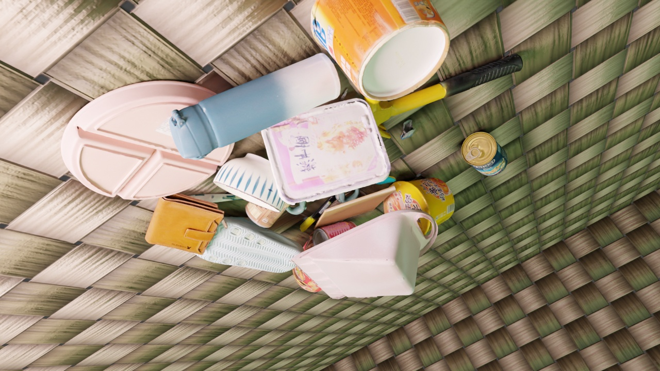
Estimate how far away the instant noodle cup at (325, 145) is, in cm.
72.7
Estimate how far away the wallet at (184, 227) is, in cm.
80.7
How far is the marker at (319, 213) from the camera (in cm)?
102.9
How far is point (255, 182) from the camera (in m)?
0.716
